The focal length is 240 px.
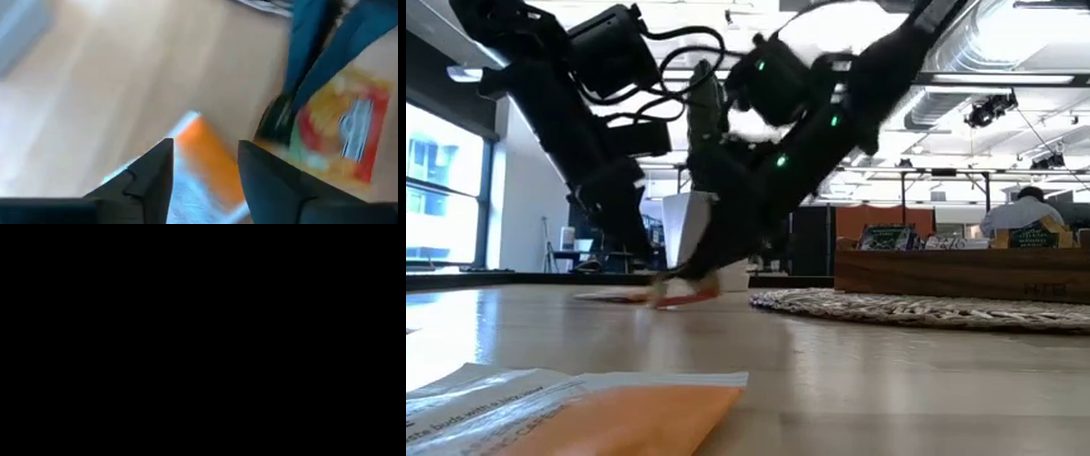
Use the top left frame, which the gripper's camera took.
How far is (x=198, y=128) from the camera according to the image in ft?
0.48

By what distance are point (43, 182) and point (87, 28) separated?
11.1 cm

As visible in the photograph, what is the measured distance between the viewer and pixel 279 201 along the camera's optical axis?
7.2 centimetres

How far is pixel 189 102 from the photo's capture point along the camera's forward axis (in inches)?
6.01

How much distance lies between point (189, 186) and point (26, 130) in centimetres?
11.8

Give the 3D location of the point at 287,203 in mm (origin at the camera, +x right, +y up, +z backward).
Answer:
(24, -25, -68)

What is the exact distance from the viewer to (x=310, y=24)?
0.319ft

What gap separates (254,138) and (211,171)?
0.106 ft

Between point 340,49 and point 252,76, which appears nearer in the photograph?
point 340,49

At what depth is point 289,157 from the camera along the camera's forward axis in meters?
0.14

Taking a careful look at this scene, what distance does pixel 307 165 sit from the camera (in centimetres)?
13.7

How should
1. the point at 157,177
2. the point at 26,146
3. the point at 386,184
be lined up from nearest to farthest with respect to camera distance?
the point at 157,177, the point at 386,184, the point at 26,146

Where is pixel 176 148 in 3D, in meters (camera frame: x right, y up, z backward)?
(-0.014, -0.022, -0.143)

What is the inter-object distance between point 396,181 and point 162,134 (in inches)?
5.20

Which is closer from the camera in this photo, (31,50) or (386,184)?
(386,184)

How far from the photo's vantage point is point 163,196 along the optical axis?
0.08 meters

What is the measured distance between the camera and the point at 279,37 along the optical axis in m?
0.16

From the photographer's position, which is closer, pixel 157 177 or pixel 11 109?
pixel 157 177

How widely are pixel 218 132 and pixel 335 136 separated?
2.62 inches

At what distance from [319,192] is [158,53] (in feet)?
0.43

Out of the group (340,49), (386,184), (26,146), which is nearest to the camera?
(340,49)

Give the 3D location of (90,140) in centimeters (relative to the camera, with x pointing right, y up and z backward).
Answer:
(-7.1, -1.9, -15.3)

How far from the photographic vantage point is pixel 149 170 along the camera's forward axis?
74 millimetres
